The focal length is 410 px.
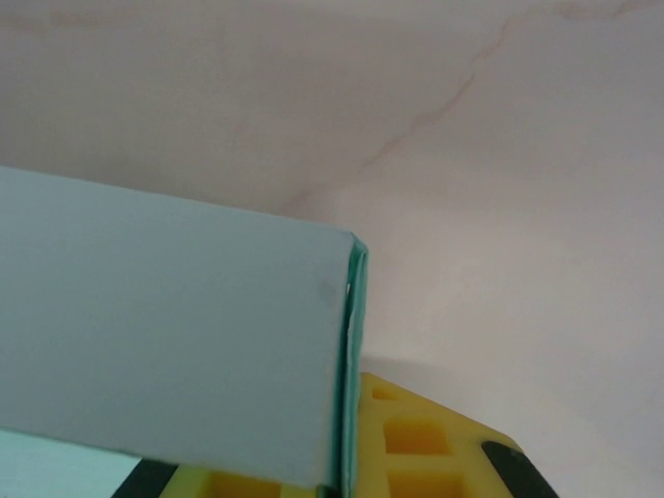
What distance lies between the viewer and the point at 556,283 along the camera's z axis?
188mm

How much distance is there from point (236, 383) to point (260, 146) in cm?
13.2

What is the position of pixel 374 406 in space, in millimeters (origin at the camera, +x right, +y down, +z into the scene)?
(8, 29, 75)

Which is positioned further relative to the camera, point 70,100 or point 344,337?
point 70,100

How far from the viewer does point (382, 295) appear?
182 millimetres

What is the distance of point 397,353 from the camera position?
18.5 centimetres

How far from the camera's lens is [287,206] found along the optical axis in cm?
17.5

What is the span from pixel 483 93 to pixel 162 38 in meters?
0.14

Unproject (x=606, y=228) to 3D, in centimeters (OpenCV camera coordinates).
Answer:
(12.8, -0.9, 18.7)

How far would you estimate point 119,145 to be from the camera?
167 millimetres

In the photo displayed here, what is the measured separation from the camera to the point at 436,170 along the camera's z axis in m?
0.18

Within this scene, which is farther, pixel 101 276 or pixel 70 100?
pixel 70 100

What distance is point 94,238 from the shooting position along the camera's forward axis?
0.07 m

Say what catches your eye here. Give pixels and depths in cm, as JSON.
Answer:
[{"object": "paper box", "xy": [177, 332], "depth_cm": 5.9}]

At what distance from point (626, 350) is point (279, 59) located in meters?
0.21

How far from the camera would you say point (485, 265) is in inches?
7.25

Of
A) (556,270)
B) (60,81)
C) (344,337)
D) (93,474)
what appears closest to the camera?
(344,337)

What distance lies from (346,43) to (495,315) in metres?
0.14
